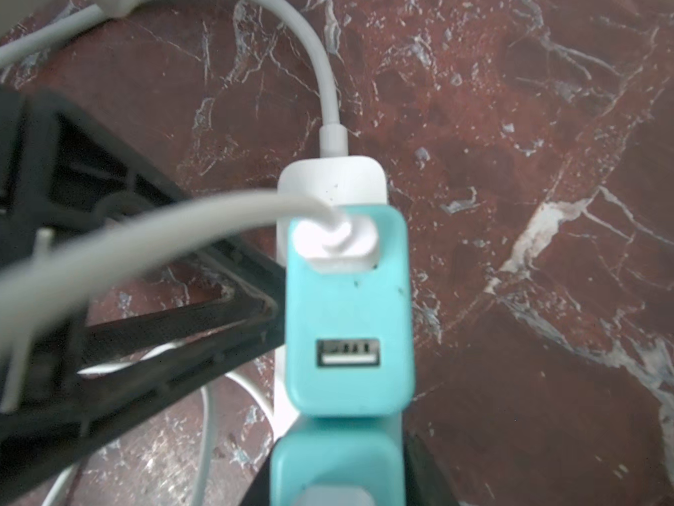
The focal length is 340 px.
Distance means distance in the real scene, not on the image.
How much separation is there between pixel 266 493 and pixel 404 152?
0.414 feet

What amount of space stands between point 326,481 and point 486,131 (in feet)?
0.46

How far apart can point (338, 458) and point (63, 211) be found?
6.6cm

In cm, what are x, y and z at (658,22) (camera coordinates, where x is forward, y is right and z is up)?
(14.6, 14.1, 9.4)

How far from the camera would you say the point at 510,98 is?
0.484ft

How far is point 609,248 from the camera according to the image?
130 millimetres

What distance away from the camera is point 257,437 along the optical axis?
13.3cm

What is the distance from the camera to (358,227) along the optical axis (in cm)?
6.5

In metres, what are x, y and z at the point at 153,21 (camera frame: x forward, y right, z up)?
(0.181, -0.096, 0.112)

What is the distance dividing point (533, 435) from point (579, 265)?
63mm

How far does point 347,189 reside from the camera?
0.12 meters

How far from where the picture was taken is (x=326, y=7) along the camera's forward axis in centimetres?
16.9

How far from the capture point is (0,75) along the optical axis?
0.19 m

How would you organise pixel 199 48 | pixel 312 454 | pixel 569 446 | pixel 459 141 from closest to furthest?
pixel 312 454, pixel 569 446, pixel 459 141, pixel 199 48

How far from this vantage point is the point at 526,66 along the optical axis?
0.15 m

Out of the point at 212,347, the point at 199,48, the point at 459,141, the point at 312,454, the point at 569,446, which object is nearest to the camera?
the point at 312,454

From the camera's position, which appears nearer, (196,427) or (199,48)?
(196,427)

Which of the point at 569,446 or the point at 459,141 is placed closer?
the point at 569,446

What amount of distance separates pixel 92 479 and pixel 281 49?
0.640 feet

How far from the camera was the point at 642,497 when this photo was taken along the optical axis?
113 mm

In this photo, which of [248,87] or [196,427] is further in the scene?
[248,87]

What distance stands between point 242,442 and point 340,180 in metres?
0.10

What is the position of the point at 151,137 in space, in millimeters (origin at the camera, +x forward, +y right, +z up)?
(167, -89, 52)
